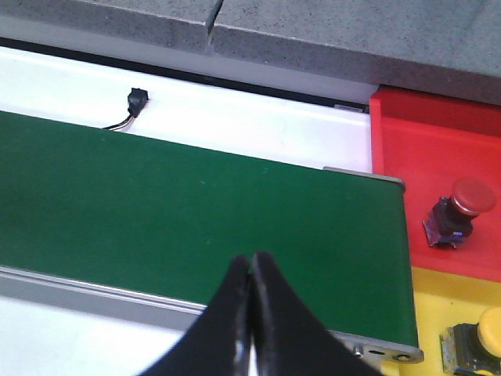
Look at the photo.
- In the unaltered camera image, is the yellow button at (489, 324) to the right or left of the gripper?
- Right
- Judging by the camera image, is 'the gripper is not to the left of the domed red button at (475, 197)' true or false?
- False
- If the image were rotated 180 degrees, which side would the domed red button at (475, 197) be on, left or right?
- Left
